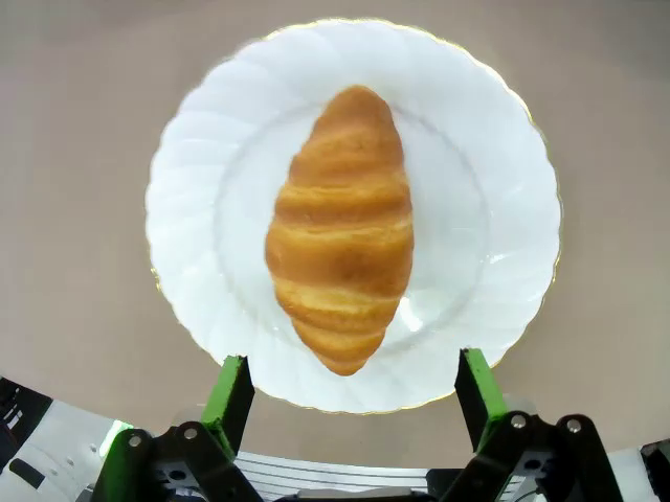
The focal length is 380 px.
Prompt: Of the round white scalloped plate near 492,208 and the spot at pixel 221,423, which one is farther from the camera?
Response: The round white scalloped plate near 492,208 is the farther one.

